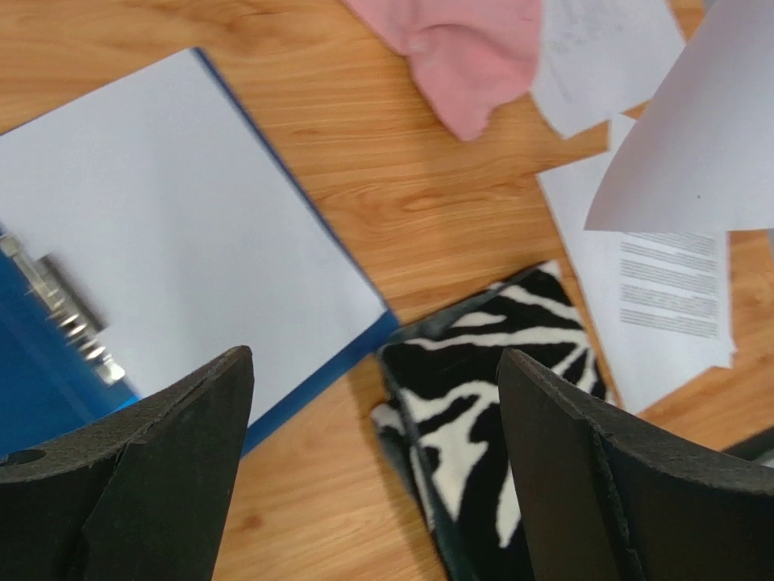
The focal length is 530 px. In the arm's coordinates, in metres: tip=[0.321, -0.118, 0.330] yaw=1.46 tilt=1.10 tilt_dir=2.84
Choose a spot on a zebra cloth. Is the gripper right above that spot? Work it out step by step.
Zebra cloth: pixel (437, 420)
Going straight down, the gripper lands at: (246, 384)
Offset right in the picture ≈ 0.148 m
Offset up in the picture ≈ -0.028 m
Picture right, in the arm's axes = (cos(yaw), sin(yaw)) = (cos(1.46), sin(1.46)) = (0.111, 0.994)
Picture up, in the arm's axes = (-sin(yaw), cos(yaw)) = (-0.994, 0.111)
Move = offset right × picture right + offset up × picture up = 0.148 × (0.111, 0.994) + (-0.028) × (-0.994, 0.111) = (0.044, 0.144) m
New position = tip + move = (0.321, -0.118) + (0.044, 0.144) = (0.365, 0.026) m
Length of the move = √(0.044² + 0.144²) = 0.151 m
Lined up (within 0.02 m)? 0.151 ≥ 0.02, so no
